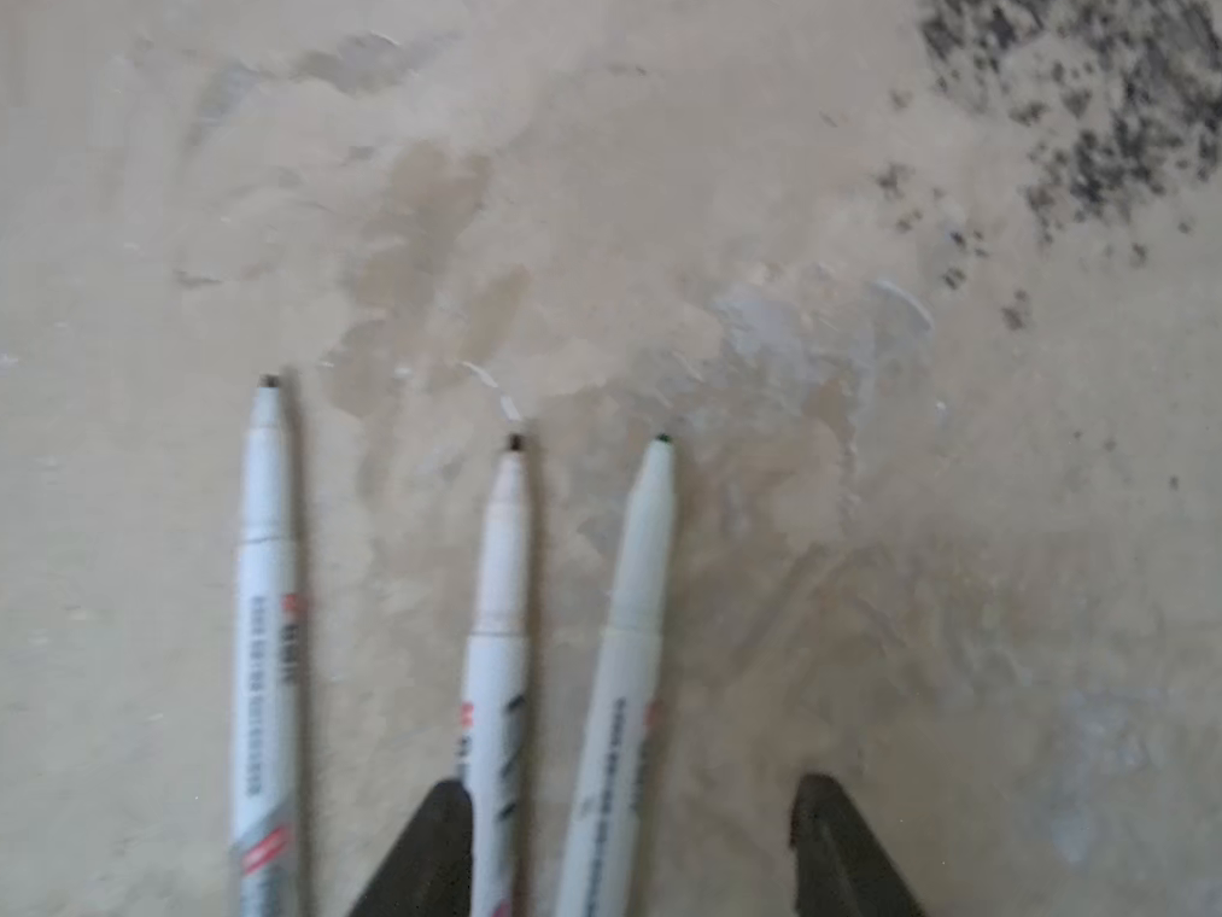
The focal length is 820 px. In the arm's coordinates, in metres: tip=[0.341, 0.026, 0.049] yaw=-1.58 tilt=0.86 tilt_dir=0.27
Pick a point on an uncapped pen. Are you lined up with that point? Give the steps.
Uncapped pen: at (627, 635)
Where the gripper would land if lowered vertically: (685, 788)
Offset right in the image ≈ -0.009 m
Offset up in the image ≈ 0.022 m
Image right, in the arm's axes = (cos(yaw), sin(yaw)) = (cos(-1.58), sin(-1.58)) = (-0.009, -1.000)
Image up, in the arm's axes = (-sin(yaw), cos(yaw)) = (1.000, -0.009)
Move = offset right × image right + offset up × image up = -0.009 × (-0.009, -1.000) + 0.022 × (1.000, -0.009) = (0.022, 0.009) m
Goal = tip + move = (0.341, 0.026) + (0.022, 0.009) = (0.363, 0.035) m
Length of the move = √(0.022² + 0.009²) = 0.024 m
Lined up (within 0.02 m)? 0.024 ≥ 0.02, so no
